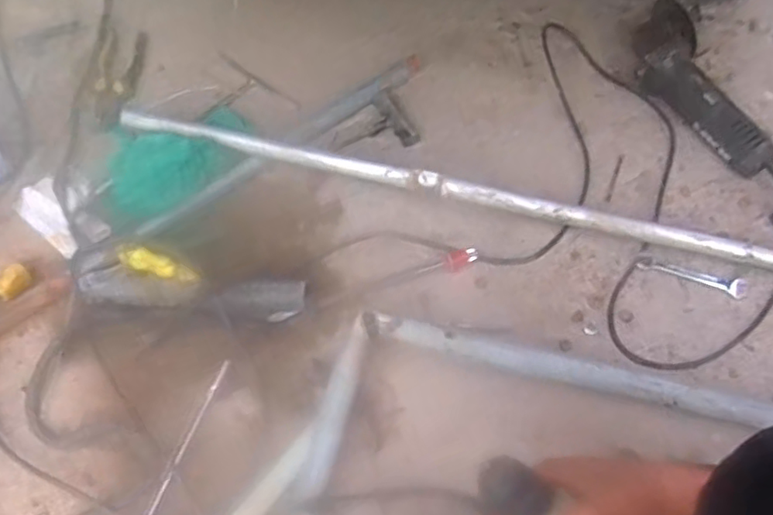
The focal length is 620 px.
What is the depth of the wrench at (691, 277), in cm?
80.4
